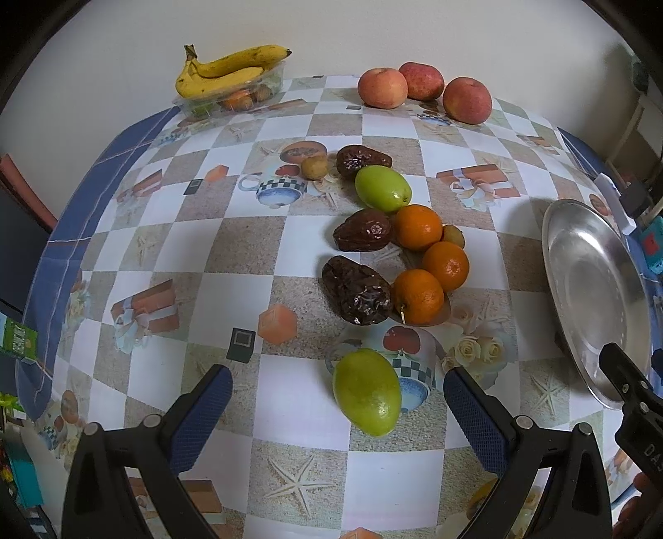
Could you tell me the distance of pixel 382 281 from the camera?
6.19 inches

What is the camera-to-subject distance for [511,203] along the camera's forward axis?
215mm

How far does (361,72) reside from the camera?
0.34 meters

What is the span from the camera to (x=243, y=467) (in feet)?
0.45

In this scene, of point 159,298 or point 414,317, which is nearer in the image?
point 414,317

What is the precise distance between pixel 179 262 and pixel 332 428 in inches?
7.65

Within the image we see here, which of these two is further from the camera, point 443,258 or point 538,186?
point 538,186

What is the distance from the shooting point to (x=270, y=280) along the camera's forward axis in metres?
0.19

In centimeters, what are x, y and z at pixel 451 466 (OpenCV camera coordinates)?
(8.0, 12.0, 13.2)

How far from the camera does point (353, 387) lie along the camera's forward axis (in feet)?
0.44

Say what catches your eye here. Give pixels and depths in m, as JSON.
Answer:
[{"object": "green fruit", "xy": [366, 392], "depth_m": 0.131}]

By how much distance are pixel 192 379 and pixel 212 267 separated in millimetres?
95

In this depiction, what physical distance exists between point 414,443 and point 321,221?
18.8 cm

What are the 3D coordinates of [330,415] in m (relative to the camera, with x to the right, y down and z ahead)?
(-0.003, 0.081, 0.153)

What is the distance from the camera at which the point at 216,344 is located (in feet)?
0.57

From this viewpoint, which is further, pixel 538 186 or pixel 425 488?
pixel 538 186

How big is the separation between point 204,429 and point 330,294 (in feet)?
0.39

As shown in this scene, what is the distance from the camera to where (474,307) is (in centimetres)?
17.7
